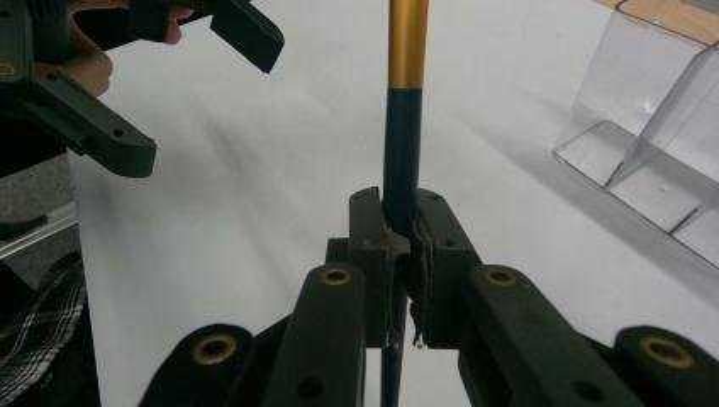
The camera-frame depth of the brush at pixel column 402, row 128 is 82mm.
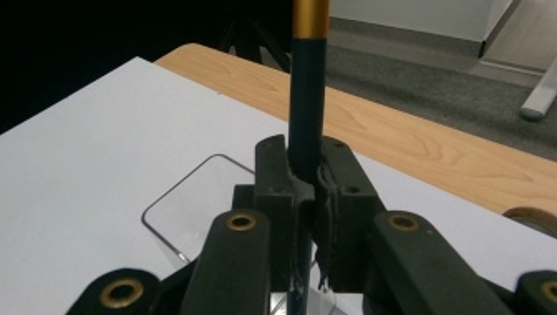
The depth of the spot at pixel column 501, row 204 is 307mm.
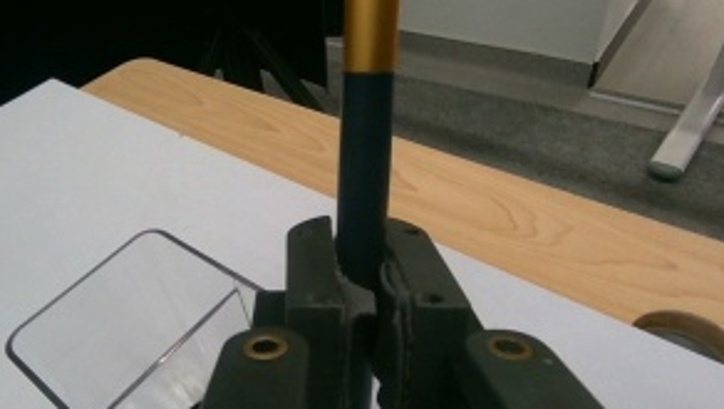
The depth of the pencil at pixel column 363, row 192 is 87mm.
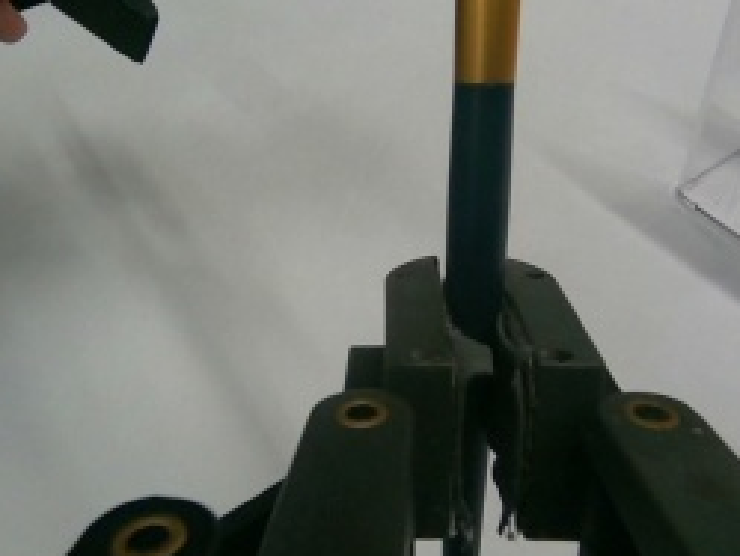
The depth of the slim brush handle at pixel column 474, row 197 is 84mm.
